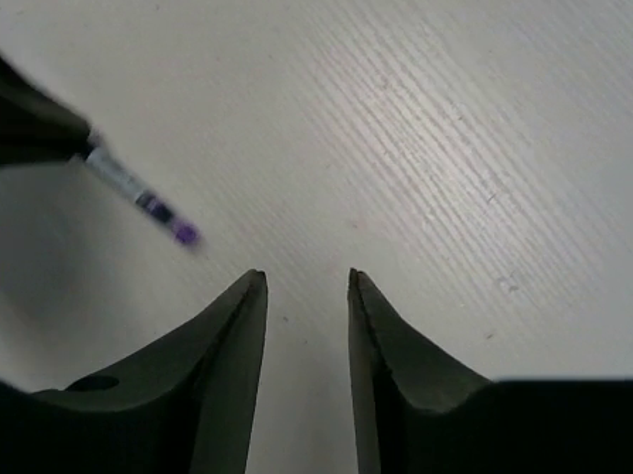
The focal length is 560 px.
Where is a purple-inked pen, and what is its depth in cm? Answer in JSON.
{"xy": [108, 169], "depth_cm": 26.4}
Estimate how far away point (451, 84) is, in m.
0.25
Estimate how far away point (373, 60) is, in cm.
25.4
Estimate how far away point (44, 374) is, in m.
0.26
